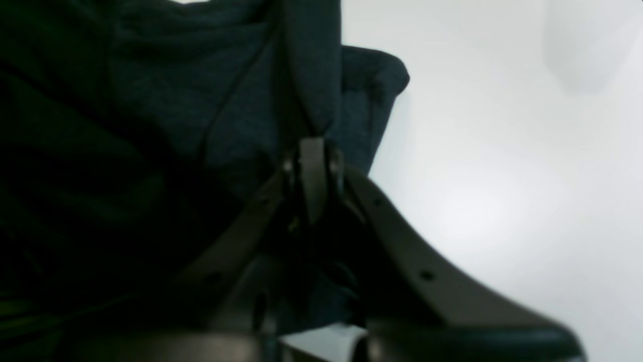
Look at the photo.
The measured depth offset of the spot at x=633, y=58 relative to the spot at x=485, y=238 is 0.057 m.
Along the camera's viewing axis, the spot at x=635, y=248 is 0.205 m out.
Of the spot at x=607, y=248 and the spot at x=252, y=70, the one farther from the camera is the spot at x=607, y=248.
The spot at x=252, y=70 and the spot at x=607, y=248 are 0.281 m apart.
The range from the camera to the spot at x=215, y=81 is 0.165 m.
